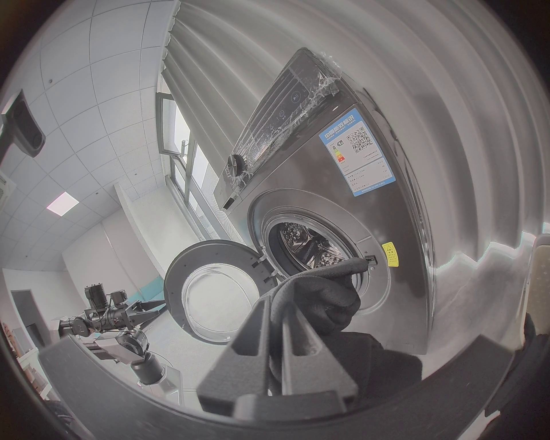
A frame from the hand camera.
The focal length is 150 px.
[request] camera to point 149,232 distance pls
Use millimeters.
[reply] 2985 mm
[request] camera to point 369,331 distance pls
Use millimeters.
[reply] 354 mm
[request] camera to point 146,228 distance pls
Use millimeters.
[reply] 2943 mm
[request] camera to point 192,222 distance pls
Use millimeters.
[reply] 3569 mm
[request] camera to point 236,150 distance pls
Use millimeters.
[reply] 353 mm
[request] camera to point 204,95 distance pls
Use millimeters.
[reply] 864 mm
